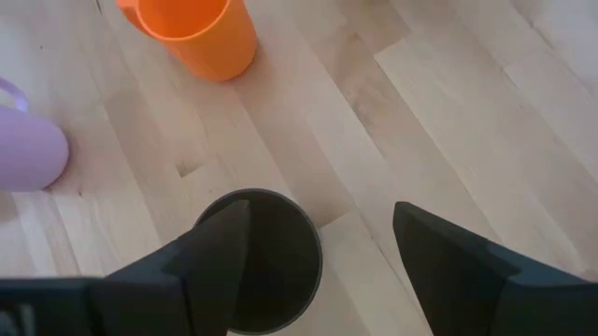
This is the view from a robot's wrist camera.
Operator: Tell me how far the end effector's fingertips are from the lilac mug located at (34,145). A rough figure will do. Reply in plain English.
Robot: The lilac mug located at (34,145) lies roughly 33 cm from the fingertips.
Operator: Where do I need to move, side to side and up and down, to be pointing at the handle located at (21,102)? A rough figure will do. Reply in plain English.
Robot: You point straight at the handle located at (21,102) after moving 31 cm to the left and 1 cm up.
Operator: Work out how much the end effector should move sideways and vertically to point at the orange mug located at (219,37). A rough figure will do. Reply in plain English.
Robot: Depth aside, aligning with the orange mug located at (219,37) needs a move of 8 cm to the left and 7 cm up.
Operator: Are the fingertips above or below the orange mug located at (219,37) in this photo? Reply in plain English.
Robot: In the photo, the fingertips are below the orange mug located at (219,37).
